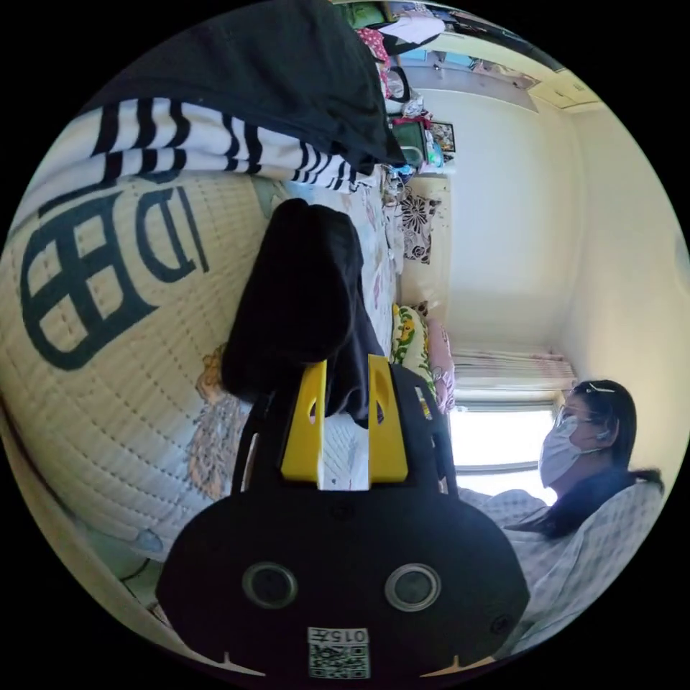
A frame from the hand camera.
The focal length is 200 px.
Prompt: Tell me whether the point at (391,226) is closer to the camera than the point at (200,385).
Response: No

Prompt: Depth to the point at (466,194), please.
Response: Approx. 1.34 m

Prompt: how far away is the point at (497,431) from the camera in this shot
Response: Approx. 1.62 m

